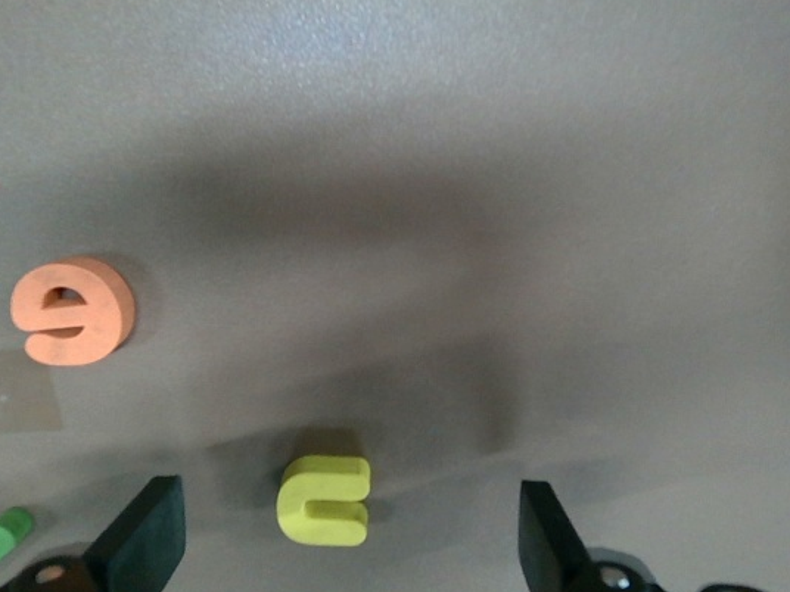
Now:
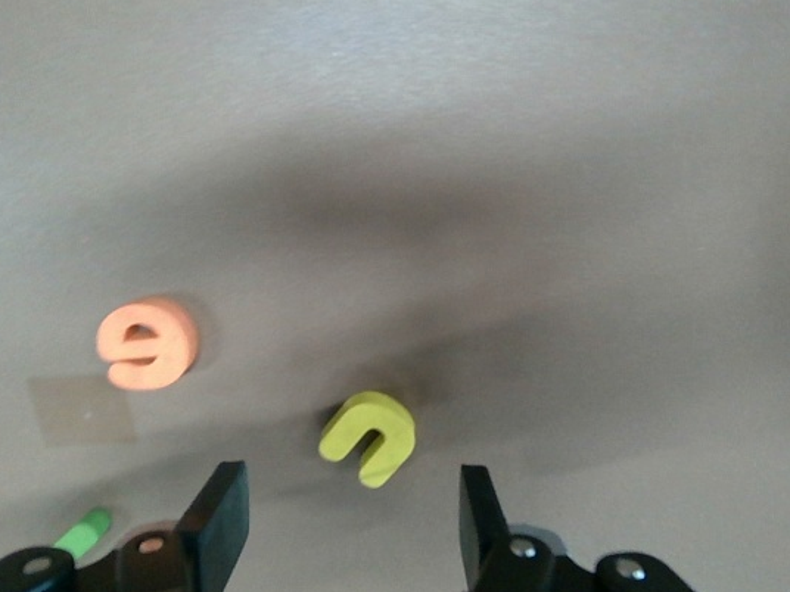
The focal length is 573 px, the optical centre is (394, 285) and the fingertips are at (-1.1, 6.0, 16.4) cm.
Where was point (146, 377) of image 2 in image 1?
[72, 351]
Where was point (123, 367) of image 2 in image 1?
[43, 339]
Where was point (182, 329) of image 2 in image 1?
[114, 294]
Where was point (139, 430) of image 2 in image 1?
[65, 415]
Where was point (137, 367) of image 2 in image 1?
[61, 339]
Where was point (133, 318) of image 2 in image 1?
[54, 281]
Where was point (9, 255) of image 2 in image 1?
out of view
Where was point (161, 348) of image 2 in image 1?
[89, 317]
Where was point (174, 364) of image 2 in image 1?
[105, 336]
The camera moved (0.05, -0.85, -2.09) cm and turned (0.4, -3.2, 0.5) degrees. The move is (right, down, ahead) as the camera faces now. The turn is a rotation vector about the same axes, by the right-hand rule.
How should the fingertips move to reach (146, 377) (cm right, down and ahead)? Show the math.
Same point in image 1: (72, 351)
Lens distortion: small
With the camera's turn undone = (72, 351) rotated by (-0.4, 3.2, -0.5) degrees = (113, 356)
Parallax in x = 113 - 146 = -33 px
Pixels from centre = 113 - 394 = -281 px
Depth = (focal length * move right - pixels from centre * move ahead) / parallax = (573 * 0.05 - (-281) * (-2.09)) / (-33) = (28.65 - 587.29) / (-33) = -558.64 / (-33) = 16.9 cm
Right of the camera = (x - centre x) * depth / focal length = (146 - 394) * 16.9 / 573 = -7.3 cm
Down from the camera = (y - centre y) * depth / focal length = (377 - 285) * 16.9 / 573 = 2.7 cm
From the fingertips = (right, down, depth) - fingertips = (-7.3, 2.7, 16.9) - (-1.1, 6.0, 16.4) = (-6.2, -3.3, 0.5) cm
Between the fingers? no
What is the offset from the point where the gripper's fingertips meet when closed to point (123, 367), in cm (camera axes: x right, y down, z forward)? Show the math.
Same point in image 1: (43, 339)
Lens distortion: small
With the camera's turn undone = (43, 339) rotated by (-0.4, 3.2, -0.5) degrees = (86, 344)
Parallax in x = 86 - 123 = -37 px
Pixels from centre = 86 - 394 = -308 px
Depth = (focal length * move right - pixels from centre * move ahead) / parallax = (573 * 0.05 - (-308) * (-2.09)) / (-37) = (28.65 - 643.72) / (-37) = -615.07 / (-37) = 16.6 cm
Right of the camera = (x - centre x) * depth / focal length = (123 - 394) * 16.6 / 573 = -7.9 cm
Down from the camera = (y - centre y) * depth / focal length = (367 - 285) * 16.6 / 573 = 2.4 cm
From the fingertips = (right, down, depth) - fingertips = (-7.9, 2.4, 16.6) - (-1.1, 6.0, 16.4) = (-6.8, -3.6, 0.2) cm
Between the fingers? no
